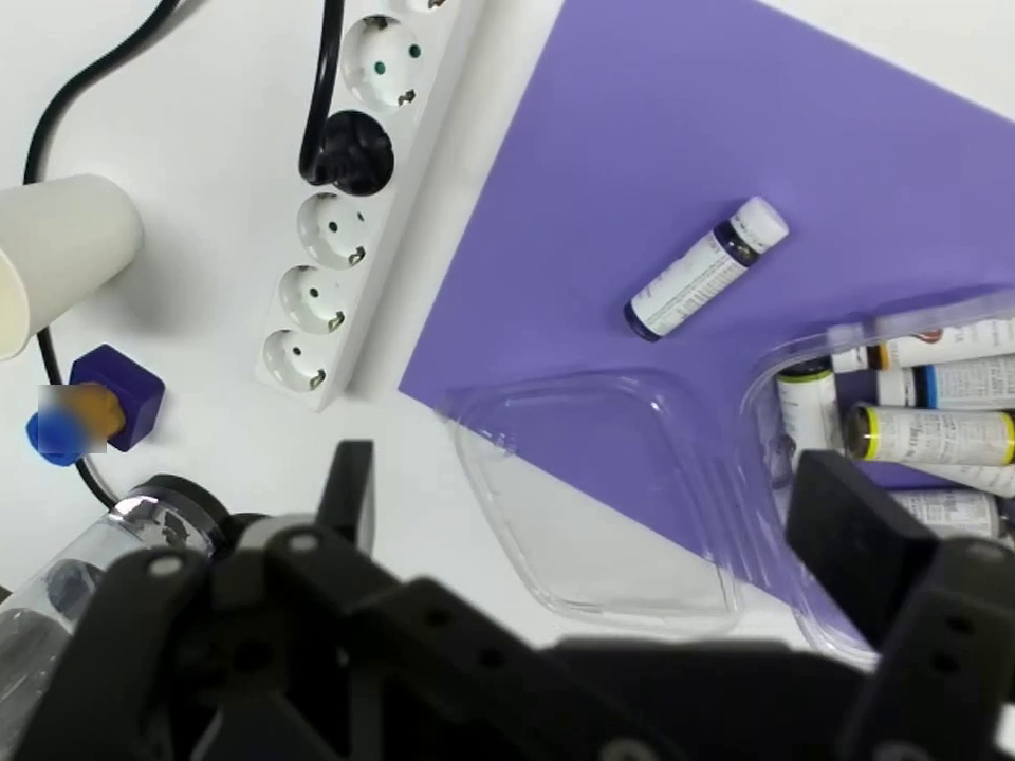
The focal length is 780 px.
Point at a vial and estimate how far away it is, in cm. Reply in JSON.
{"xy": [702, 273], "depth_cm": 35.0}
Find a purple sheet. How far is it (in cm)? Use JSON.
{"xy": [702, 107], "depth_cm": 34.0}
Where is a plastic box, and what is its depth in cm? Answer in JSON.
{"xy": [706, 477], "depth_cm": 42.8}
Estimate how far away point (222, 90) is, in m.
0.41
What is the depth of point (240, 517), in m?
0.57
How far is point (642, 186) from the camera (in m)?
0.36
